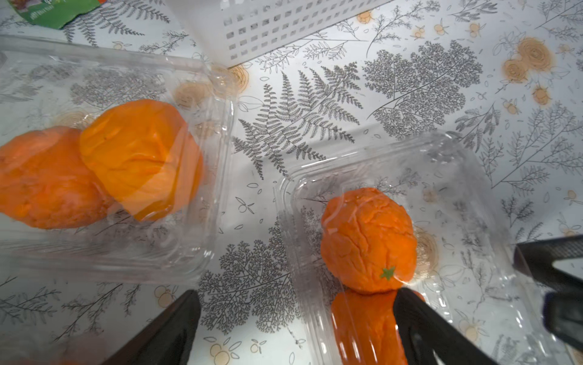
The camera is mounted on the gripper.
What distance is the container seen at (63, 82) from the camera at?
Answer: 193 millimeters from the camera.
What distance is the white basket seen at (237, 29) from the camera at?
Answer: 160 millimeters from the camera.
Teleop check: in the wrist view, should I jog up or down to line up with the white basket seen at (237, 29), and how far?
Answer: The white basket seen at (237, 29) is 115 millimeters up.
